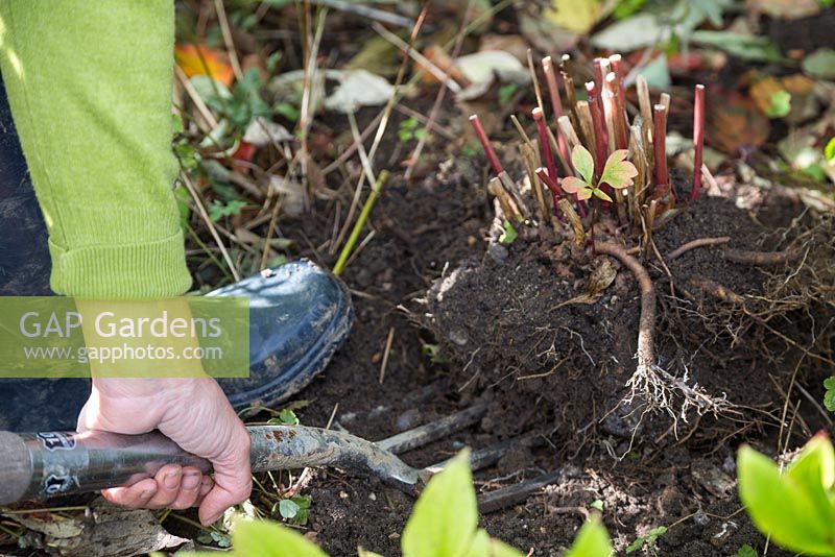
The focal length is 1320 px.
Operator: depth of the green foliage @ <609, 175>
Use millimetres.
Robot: 1086 millimetres
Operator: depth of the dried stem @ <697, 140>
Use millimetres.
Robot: 1181 millimetres
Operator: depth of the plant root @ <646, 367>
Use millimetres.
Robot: 1098 millimetres
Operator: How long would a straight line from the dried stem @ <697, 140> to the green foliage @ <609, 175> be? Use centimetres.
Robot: 13.8 centimetres
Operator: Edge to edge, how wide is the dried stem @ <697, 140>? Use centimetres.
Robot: 0.9 centimetres
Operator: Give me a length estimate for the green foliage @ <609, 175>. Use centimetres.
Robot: 6.1 centimetres
